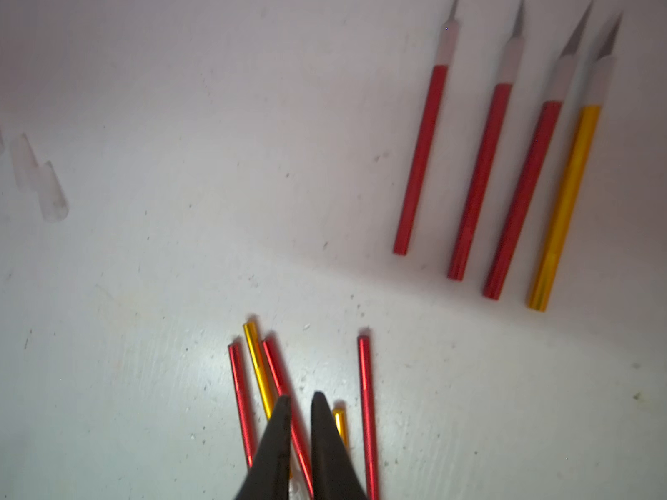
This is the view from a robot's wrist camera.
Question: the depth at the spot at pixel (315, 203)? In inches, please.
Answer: 6.8 in

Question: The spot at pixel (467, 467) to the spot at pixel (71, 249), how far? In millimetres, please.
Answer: 305 mm

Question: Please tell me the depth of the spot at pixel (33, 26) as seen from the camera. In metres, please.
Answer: 0.195 m

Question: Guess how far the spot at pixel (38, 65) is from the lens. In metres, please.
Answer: 0.196 m

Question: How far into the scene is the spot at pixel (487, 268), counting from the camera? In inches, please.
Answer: 6.4 in

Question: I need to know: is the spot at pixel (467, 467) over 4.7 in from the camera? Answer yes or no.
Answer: yes

